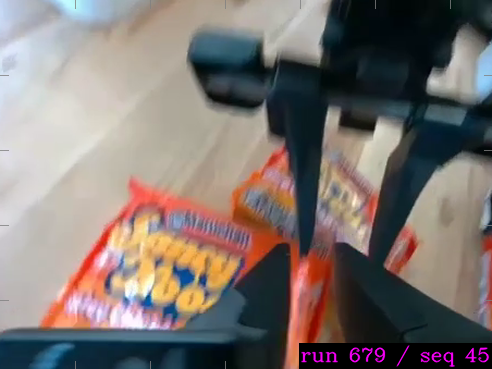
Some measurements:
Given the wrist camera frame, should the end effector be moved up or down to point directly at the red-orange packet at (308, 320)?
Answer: down
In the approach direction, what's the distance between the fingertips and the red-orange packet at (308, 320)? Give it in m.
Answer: ~0.061 m
